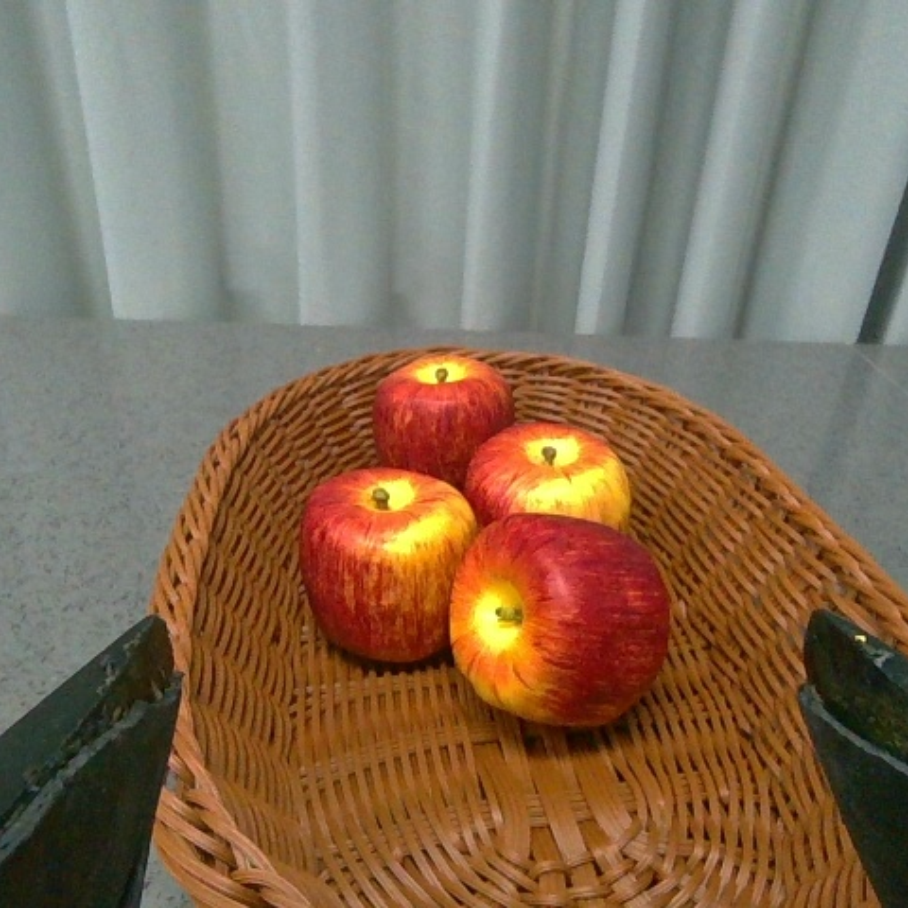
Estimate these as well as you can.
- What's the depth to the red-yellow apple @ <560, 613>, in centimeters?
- 22.1 cm.
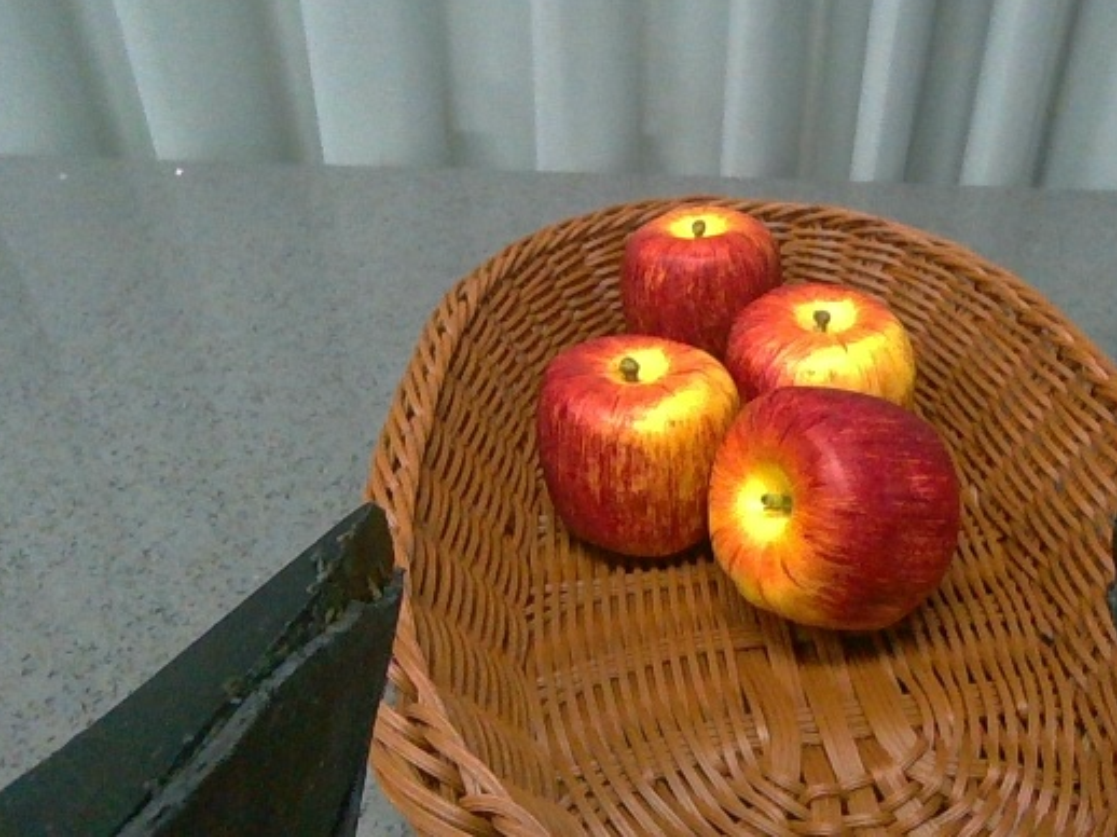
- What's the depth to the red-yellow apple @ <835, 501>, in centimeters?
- 22.1 cm.
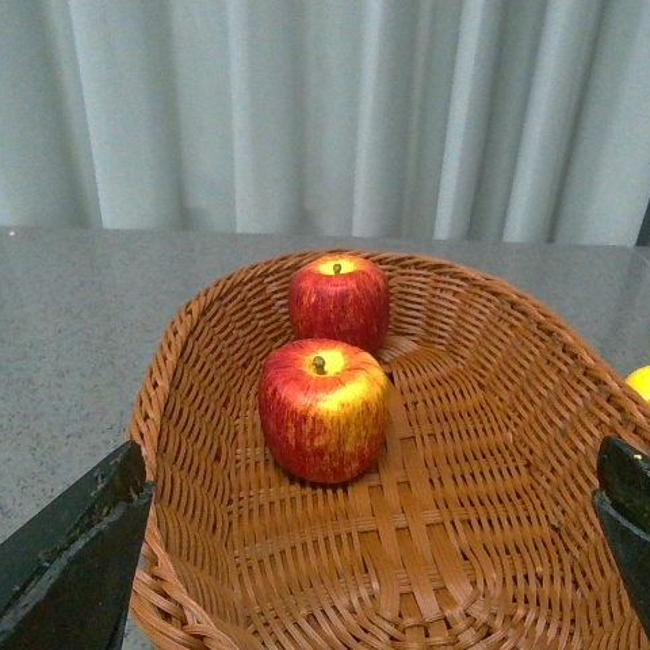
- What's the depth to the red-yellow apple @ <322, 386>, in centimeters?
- 25.9 cm.
